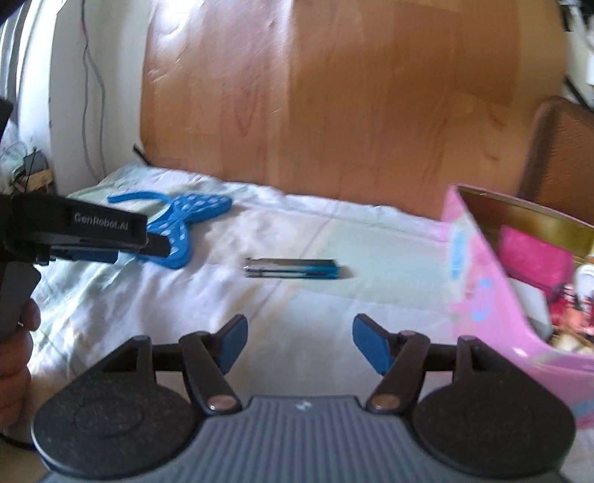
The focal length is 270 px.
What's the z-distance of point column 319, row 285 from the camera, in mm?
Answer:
230mm
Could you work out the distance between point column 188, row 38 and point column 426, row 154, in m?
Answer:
0.455m
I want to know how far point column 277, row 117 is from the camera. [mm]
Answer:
382mm
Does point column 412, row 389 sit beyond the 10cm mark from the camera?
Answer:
Nope
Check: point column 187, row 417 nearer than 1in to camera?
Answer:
Nope
